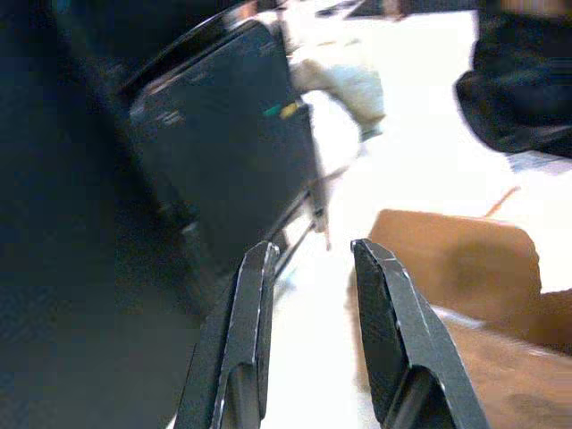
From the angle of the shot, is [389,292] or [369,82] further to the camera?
[369,82]

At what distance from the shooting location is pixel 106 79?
18.39 inches

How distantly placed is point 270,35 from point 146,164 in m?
0.343

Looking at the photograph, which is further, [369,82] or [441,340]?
[369,82]

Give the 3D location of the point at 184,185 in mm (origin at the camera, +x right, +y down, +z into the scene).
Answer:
(-160, -45, 569)

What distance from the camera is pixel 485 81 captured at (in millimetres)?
748

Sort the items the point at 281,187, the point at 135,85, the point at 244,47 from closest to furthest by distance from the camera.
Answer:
the point at 135,85 → the point at 244,47 → the point at 281,187

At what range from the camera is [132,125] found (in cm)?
49.9

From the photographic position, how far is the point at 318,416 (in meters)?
0.810

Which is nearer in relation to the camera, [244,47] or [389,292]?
[389,292]

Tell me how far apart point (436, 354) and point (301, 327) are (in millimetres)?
953

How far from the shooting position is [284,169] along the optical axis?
32.16 inches

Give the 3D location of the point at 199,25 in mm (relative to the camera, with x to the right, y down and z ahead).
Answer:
(-135, -291, 561)

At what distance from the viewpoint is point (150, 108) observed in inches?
19.77

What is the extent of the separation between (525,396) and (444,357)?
1.860 ft

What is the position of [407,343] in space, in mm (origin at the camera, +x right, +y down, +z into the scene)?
(23, 24, 68)

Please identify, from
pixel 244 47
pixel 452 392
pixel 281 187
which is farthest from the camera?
pixel 281 187

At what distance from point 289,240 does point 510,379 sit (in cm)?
77.1

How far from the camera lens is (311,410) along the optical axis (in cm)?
82.1

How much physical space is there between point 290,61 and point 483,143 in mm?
427

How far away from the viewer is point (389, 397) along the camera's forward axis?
7.3 centimetres

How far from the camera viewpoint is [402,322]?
73 millimetres
